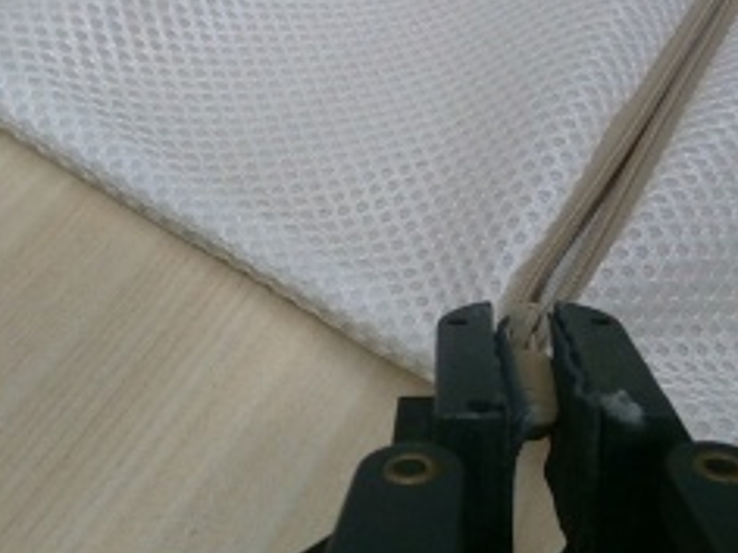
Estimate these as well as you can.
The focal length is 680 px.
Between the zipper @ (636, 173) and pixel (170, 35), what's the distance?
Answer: 4.9 inches
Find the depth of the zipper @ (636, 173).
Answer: 6.2 inches
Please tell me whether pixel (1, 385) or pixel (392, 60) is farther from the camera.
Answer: pixel (392, 60)
